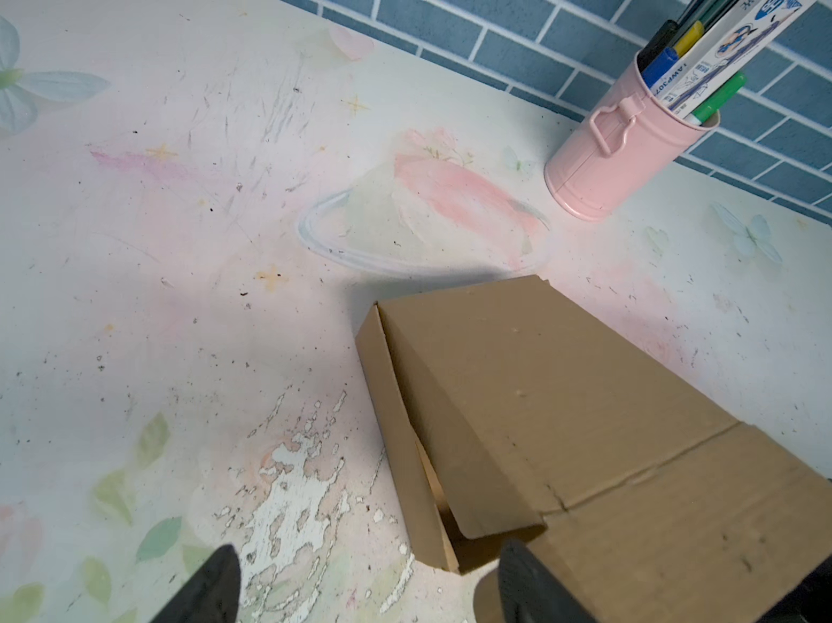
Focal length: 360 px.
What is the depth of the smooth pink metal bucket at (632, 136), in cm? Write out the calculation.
Actual size ≈ 8.5 cm
Edge pixels: (588, 116), (655, 172)
Size in pixels = sqrt((655 - 588)^2 + (172 - 116)^2) = 87 px
Depth = focal length * actual size / size in pixels = 360 * 8.5 / 87 = 35.2 cm
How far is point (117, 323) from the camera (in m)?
0.247
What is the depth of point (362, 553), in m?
0.237
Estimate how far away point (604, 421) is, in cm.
18.8
